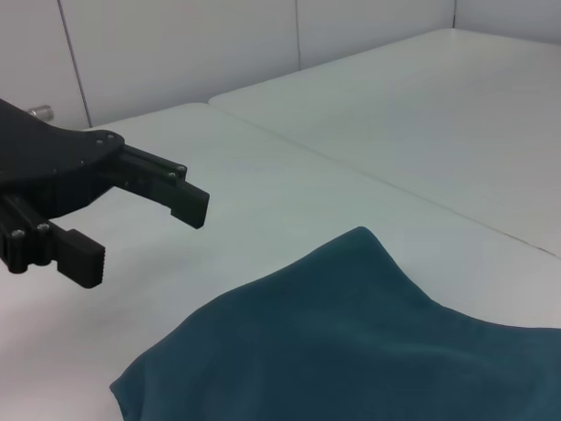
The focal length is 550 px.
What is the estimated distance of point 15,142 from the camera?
28.8 cm

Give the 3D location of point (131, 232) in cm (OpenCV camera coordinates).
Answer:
(-14.5, 2.1, 54.2)

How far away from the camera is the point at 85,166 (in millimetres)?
295

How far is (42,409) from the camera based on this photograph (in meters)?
0.354

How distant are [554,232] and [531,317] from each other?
12.1 cm

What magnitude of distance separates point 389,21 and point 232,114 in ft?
1.467

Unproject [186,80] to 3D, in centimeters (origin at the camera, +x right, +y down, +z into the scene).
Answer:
(-15.1, -20.8, 89.3)

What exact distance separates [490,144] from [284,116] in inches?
11.40

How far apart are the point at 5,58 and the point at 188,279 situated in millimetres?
462

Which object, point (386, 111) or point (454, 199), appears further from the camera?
point (386, 111)

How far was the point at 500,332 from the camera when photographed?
0.377 meters

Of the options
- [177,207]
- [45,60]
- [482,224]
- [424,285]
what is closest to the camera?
[177,207]

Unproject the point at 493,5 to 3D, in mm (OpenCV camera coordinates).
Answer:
(407, -390, 1063)

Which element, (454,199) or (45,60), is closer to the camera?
(454,199)

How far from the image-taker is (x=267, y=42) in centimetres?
94.9

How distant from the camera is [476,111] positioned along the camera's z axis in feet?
2.451

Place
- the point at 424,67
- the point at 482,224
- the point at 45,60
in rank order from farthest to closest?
the point at 424,67 → the point at 45,60 → the point at 482,224

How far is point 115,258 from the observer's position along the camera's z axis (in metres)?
0.502

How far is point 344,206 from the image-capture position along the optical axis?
550mm

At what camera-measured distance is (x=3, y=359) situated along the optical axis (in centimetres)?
39.8

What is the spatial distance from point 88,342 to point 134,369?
6.5 centimetres

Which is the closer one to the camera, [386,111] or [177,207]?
[177,207]

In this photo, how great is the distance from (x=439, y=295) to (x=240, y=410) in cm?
17.6
